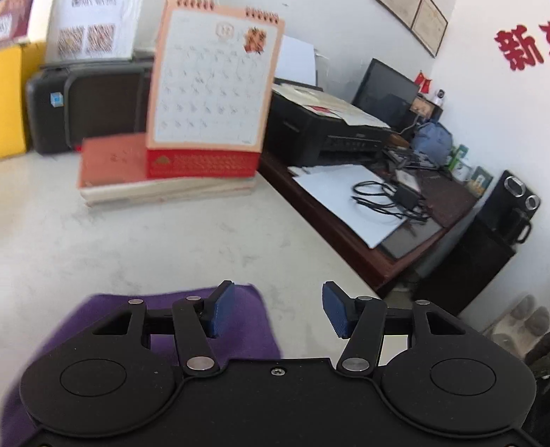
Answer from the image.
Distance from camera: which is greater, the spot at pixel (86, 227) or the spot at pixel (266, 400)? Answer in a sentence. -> My answer is the spot at pixel (86, 227).
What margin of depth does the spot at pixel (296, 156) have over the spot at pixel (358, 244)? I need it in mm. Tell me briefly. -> Roughly 126 mm farther from the camera.
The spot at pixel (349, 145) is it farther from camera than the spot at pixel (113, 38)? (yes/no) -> Yes.
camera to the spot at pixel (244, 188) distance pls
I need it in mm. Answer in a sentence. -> I'd estimate 389 mm.
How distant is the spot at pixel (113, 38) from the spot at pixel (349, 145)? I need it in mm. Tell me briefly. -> 561 mm
